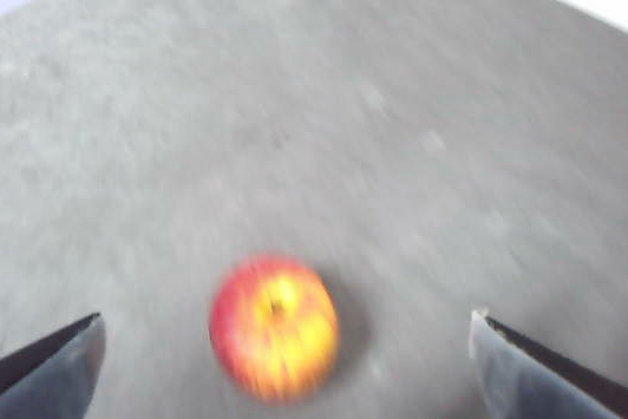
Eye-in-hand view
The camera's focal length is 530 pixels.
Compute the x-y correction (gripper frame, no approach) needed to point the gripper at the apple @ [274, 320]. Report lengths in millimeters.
The alignment correction needed for the apple @ [274, 320] in the gripper frame is 10 millimeters left and 71 millimeters down.
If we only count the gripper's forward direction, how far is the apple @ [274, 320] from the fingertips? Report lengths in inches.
Approximately 4.7 inches.
